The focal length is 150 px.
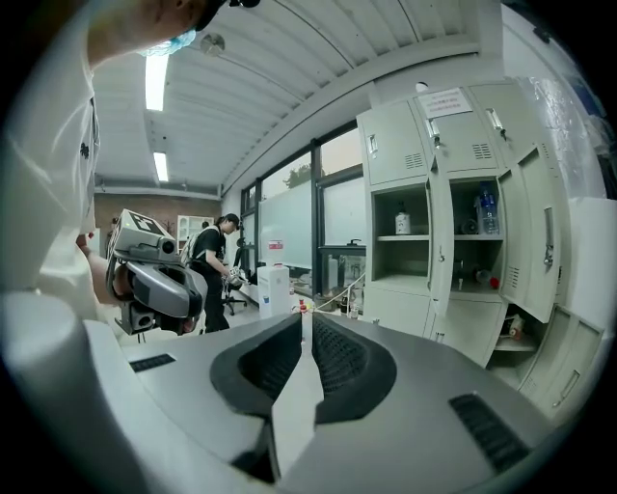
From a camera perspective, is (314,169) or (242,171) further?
(242,171)

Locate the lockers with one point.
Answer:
(454, 222)

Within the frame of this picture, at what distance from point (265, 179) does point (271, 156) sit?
708 millimetres

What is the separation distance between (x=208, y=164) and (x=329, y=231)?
2.945 metres

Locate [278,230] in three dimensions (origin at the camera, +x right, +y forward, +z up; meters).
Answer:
(-0.371, 1.696, 0.172)

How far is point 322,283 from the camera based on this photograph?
187.7cm

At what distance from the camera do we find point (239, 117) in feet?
4.977

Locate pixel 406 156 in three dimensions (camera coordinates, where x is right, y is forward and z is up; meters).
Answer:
(0.422, 0.508, 0.383)

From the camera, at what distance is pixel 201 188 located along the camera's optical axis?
3314 mm

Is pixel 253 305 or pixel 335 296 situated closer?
pixel 335 296

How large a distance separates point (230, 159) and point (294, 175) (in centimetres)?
152.8

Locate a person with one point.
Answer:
(207,260)

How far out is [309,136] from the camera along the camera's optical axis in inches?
69.50

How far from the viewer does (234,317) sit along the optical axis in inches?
78.11

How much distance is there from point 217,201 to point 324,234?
12.054 ft

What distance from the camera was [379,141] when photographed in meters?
0.584

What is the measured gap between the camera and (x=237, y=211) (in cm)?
356.2

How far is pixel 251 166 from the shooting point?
250.5 centimetres

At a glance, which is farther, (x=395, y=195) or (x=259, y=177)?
(x=259, y=177)
